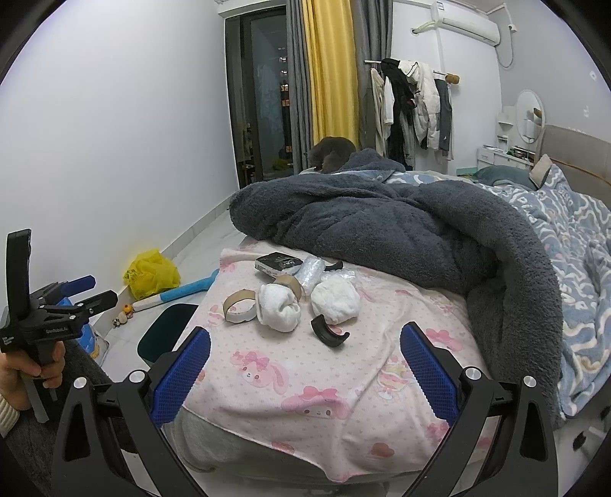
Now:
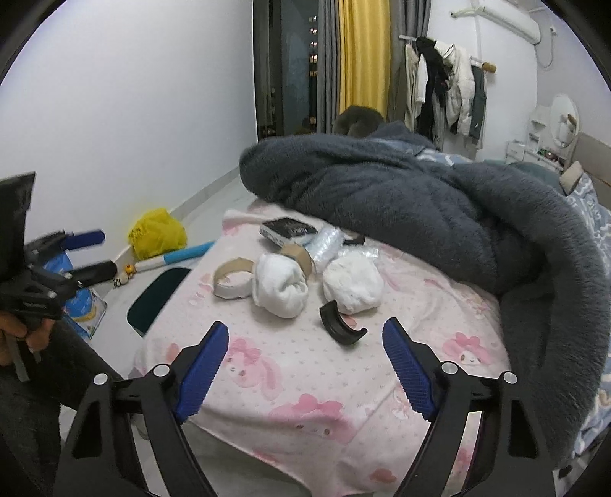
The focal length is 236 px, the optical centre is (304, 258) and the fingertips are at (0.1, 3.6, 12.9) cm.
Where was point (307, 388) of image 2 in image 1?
[308, 382]
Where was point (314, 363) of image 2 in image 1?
[311, 363]
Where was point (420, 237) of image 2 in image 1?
[390, 258]
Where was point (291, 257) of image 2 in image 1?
[284, 285]
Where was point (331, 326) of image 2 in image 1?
[321, 335]
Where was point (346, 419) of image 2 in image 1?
[341, 400]
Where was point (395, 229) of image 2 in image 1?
[368, 252]
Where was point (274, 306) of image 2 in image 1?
[276, 323]
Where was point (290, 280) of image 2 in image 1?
[286, 302]
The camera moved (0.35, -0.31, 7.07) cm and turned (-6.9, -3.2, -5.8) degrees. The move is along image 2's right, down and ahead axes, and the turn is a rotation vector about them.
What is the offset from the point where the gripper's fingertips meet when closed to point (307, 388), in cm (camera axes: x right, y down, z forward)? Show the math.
In image 1: (308, 382)
Lens distortion: large, but it mostly cancels out here
Without the rotation = (308, 382) rotated by (6.9, 3.2, 5.8) degrees = (310, 348)
Disparity in y = 348 - 388 = -40 px
Pixels from centre = 348 - 258 = 90 px
Depth = (focal length * move down - pixels from centre * move ahead) / disparity = (236 * (-0.31) - 90 * 7.07) / (-40) = (-73.16 - 636.3) / (-40) = -709.46 / (-40) = 17.7 cm
Right of the camera: about 0.2 cm
Down from the camera: about 11.0 cm
Offset = (right, down, depth) - fingertips = (0.2, 11.0, 17.7) - (0.1, 3.6, 12.9) = (0.1, 7.4, 4.8) cm
Between the fingers? no
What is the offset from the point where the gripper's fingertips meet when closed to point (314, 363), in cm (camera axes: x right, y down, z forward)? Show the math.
In image 1: (311, 363)
Lens distortion: small
Without the rotation = (311, 363) rotated by (6.9, 3.2, 5.8) degrees = (315, 332)
Disparity in y = 332 - 363 = -31 px
Pixels from centre = 332 - 258 = 74 px
Depth = (focal length * move down - pixels from centre * move ahead) / disparity = (236 * (-0.31) - 74 * 7.07) / (-31) = (-73.16 - 523.18) / (-31) = -596.34 / (-31) = 19.2 cm
Right of the camera: about 0.8 cm
Down from the camera: about 9.2 cm
Offset = (right, down, depth) - fingertips = (0.8, 9.2, 19.2) - (0.1, 3.6, 12.9) = (0.7, 5.6, 6.3) cm
Between the fingers? no
